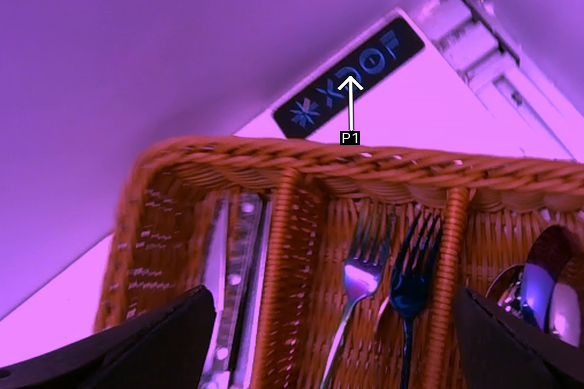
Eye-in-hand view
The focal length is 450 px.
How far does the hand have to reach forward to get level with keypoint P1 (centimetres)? 19.8 cm
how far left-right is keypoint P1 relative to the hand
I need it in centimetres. 0.4 cm right
